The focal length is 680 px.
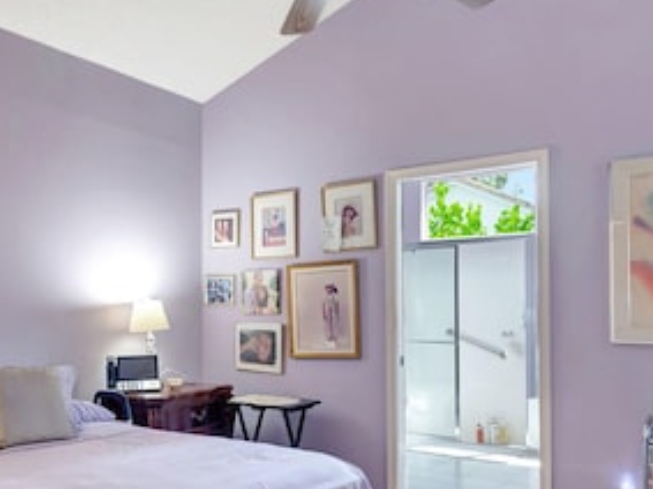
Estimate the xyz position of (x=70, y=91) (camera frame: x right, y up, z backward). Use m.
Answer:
(-1.66, 0.97, -4.33)

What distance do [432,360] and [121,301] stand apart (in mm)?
3683

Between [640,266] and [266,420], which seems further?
[266,420]

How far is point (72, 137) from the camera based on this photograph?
4315mm

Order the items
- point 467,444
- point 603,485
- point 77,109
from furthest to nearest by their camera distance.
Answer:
point 467,444 → point 77,109 → point 603,485

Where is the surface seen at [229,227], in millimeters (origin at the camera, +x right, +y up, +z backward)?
(-762, 118, -5186)

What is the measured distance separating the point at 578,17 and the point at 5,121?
10.7 feet

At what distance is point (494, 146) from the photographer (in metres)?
4.18

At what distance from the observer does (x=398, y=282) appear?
14.7 ft

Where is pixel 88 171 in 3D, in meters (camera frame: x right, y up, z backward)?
(-1.58, 0.47, -4.40)

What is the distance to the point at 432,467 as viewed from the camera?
572 centimetres

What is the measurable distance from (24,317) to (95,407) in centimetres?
76

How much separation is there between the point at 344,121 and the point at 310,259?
0.96 meters

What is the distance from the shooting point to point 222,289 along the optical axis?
518cm

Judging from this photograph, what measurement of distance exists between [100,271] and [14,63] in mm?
1363

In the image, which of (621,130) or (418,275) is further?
(418,275)

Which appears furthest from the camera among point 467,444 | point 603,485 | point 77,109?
point 467,444

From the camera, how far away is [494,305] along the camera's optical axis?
6.72m

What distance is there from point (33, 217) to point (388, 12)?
2607 mm

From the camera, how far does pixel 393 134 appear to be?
179 inches

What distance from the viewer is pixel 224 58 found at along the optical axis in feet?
16.4

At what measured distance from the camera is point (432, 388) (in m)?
7.08

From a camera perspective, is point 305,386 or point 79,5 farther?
point 305,386
